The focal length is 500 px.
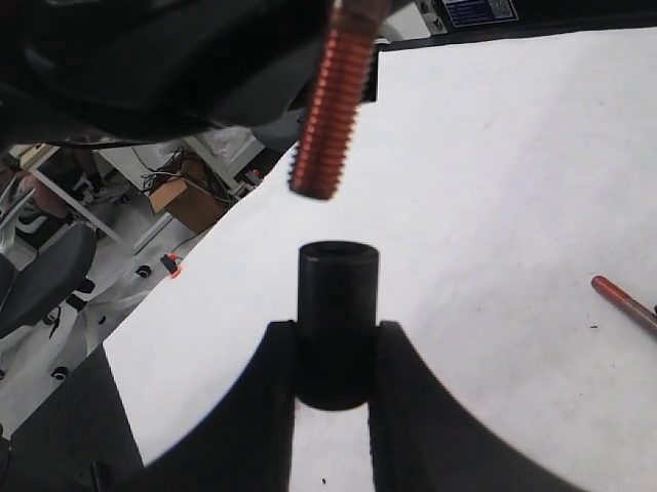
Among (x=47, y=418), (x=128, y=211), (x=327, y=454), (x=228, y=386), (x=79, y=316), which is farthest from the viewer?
(x=128, y=211)

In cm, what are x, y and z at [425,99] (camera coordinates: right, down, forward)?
(10.8, -14.8, 60.8)

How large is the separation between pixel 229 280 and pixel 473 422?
0.530 meters

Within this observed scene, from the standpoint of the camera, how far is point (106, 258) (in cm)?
294.3

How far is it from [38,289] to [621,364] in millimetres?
2209

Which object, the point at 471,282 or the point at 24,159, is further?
the point at 24,159

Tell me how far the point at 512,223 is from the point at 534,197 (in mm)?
29

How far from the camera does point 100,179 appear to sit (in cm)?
330.4

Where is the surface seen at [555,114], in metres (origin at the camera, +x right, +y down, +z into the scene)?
(0.198, -0.098, 0.457)

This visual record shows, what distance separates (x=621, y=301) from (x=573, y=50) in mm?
308

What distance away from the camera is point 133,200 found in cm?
334.9

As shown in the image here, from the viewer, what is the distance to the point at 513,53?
0.565 m

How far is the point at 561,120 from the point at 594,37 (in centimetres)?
12.0

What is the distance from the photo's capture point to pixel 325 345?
0.359 ft

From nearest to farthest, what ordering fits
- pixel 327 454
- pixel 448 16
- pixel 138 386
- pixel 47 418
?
pixel 327 454, pixel 138 386, pixel 47 418, pixel 448 16

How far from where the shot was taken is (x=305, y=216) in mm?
588

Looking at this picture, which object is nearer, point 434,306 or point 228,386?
point 434,306

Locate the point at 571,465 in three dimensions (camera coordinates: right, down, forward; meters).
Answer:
(0.123, 0.127, 0.265)

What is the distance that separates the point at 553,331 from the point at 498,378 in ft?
0.150

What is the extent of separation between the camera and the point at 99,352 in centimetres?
66.1

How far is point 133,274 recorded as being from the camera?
258.5cm

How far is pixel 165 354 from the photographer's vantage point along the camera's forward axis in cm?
56.5

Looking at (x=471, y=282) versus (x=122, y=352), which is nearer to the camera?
(x=471, y=282)
